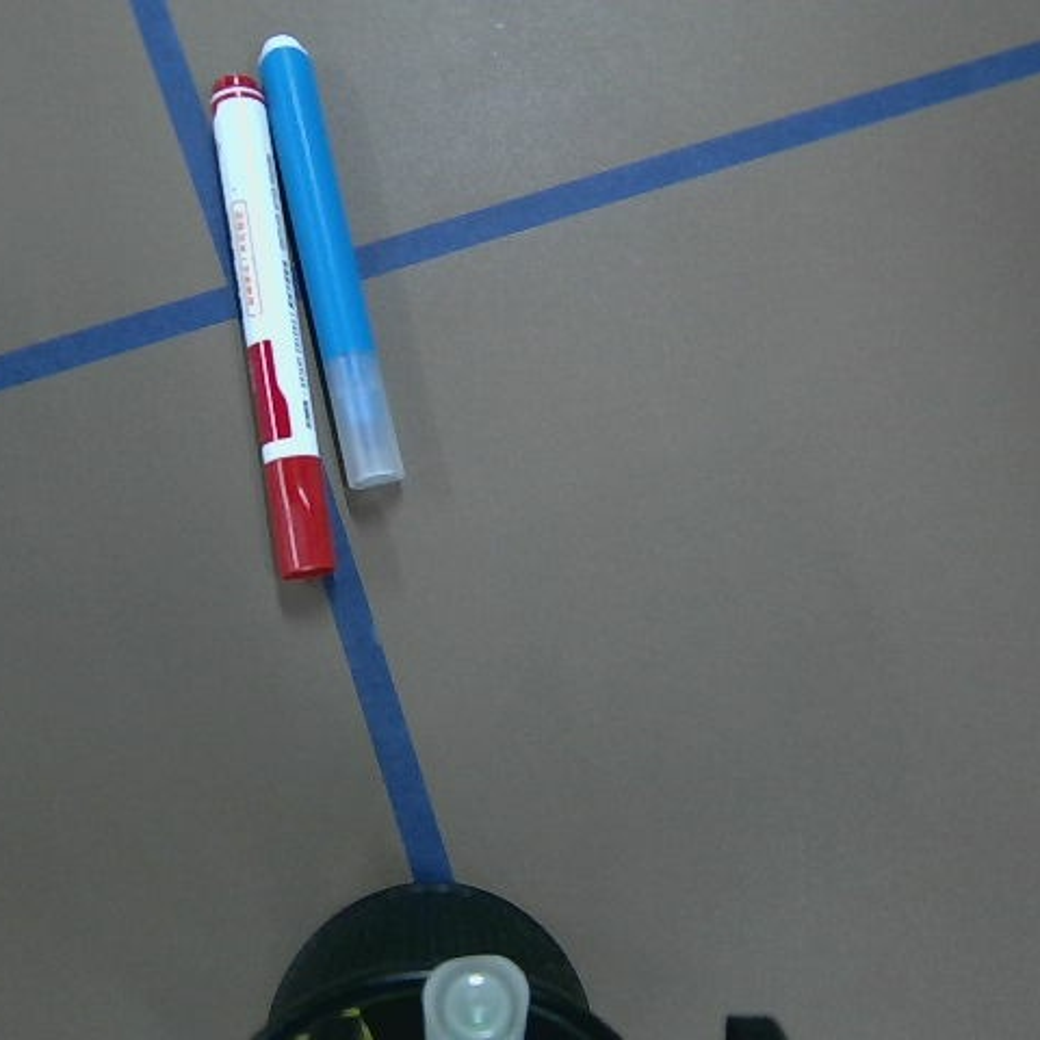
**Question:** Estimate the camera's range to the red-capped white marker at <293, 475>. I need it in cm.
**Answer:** That's 26.3 cm.

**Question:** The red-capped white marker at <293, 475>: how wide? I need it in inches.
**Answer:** Something like 0.6 in.

